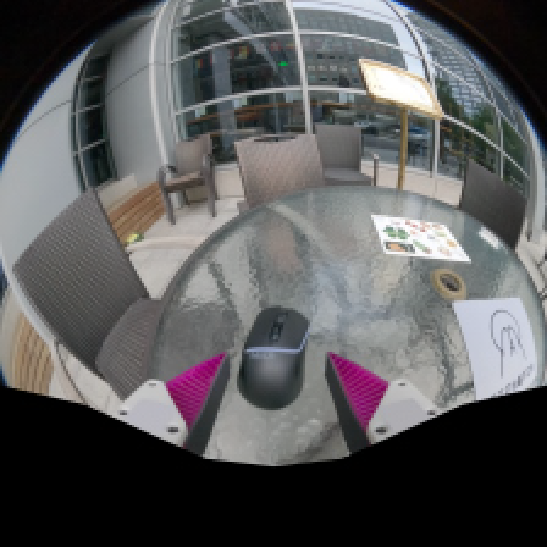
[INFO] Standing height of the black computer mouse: 3.8 centimeters
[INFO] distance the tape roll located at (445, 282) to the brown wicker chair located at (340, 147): 221.1 centimeters
